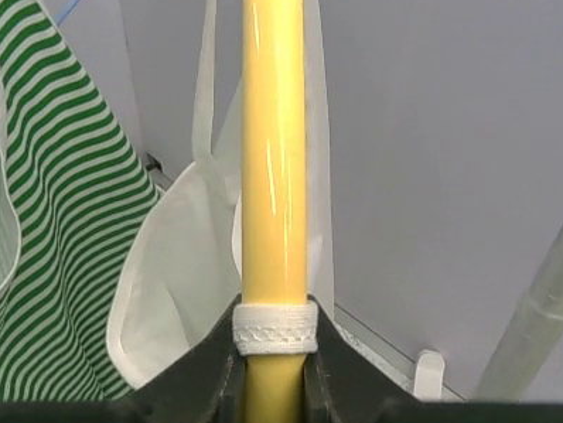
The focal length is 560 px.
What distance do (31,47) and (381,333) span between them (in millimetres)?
495

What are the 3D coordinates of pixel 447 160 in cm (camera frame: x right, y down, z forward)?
(14.1, -4.3, 47.4)

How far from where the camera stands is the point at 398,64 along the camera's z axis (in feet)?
1.516

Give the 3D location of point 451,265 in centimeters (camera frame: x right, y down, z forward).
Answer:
(16.3, 5.2, 52.8)

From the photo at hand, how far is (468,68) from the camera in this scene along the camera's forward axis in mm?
421

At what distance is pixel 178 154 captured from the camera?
77.8 centimetres

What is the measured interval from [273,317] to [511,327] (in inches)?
7.74

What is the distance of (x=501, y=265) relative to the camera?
1.598ft

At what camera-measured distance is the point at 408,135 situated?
0.489 m

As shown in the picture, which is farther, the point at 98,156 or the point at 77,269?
the point at 77,269

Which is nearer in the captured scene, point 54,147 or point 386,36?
point 54,147

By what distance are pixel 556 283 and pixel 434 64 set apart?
263 millimetres

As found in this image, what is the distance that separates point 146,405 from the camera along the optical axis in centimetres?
7.5

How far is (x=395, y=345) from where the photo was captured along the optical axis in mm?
643

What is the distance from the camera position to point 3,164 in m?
0.286

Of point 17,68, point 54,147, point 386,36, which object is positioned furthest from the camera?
point 386,36

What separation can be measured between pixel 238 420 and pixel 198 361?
15 mm

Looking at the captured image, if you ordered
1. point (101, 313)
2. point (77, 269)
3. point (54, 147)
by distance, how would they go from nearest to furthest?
point (54, 147)
point (77, 269)
point (101, 313)

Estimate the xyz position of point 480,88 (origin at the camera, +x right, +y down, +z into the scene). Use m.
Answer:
(0.150, -0.093, 0.422)

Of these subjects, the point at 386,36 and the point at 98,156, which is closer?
the point at 98,156

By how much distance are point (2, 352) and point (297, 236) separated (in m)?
0.318

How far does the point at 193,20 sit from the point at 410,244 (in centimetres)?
33.5

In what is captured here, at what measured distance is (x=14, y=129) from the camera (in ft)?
0.971
